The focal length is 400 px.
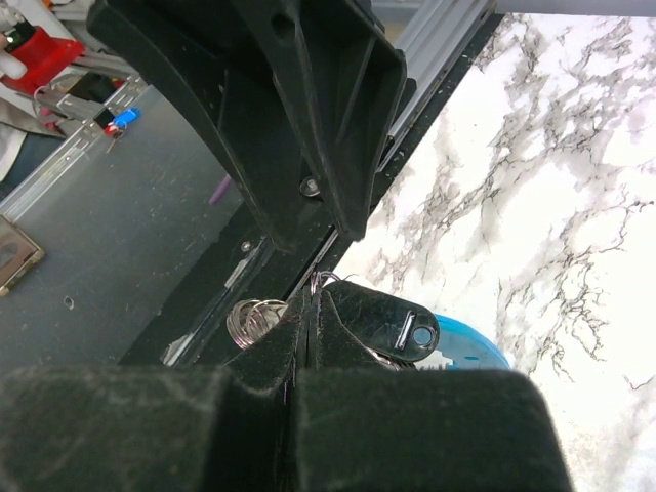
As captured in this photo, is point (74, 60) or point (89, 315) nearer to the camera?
point (89, 315)

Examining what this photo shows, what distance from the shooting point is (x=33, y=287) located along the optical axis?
528 millimetres

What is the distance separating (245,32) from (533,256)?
28.8 centimetres

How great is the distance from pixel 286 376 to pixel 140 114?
2.383ft

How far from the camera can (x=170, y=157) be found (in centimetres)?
58.3

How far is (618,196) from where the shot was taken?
1.123 feet

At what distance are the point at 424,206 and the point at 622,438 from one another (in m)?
0.238

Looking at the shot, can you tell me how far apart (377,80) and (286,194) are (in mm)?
64

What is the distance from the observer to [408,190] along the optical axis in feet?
1.371

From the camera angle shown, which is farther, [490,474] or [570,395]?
[570,395]

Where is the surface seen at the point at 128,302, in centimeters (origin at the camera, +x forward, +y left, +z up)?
(45.8, 23.2, -6.3)

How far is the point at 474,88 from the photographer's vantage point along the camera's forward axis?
1.525 feet

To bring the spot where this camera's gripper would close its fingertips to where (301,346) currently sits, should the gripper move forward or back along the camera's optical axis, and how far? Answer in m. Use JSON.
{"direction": "back", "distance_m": 0.055}

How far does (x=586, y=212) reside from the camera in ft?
1.127

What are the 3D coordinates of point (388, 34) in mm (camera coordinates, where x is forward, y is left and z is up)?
(577, -84, 309)

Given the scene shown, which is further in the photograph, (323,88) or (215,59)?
(215,59)

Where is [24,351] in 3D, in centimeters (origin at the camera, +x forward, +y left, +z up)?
(47.1, 36.3, -12.2)

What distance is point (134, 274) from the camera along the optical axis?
0.479 m

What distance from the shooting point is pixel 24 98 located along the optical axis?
0.853 meters

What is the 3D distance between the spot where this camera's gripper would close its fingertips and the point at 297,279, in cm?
26.2

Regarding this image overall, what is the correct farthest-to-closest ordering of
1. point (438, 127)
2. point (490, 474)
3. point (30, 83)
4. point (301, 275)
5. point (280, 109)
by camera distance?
point (30, 83)
point (438, 127)
point (301, 275)
point (280, 109)
point (490, 474)

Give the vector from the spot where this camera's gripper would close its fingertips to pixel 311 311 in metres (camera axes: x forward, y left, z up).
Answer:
(-0.026, 0.000, 0.001)

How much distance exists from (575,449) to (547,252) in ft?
0.494

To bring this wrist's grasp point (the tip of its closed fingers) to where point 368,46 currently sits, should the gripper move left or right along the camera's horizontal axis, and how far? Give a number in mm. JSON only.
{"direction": "right", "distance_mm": 21}

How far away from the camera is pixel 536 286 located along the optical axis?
12.78 inches

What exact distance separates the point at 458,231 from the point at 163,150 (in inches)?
17.77

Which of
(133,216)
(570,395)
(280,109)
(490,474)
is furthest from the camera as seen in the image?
(133,216)
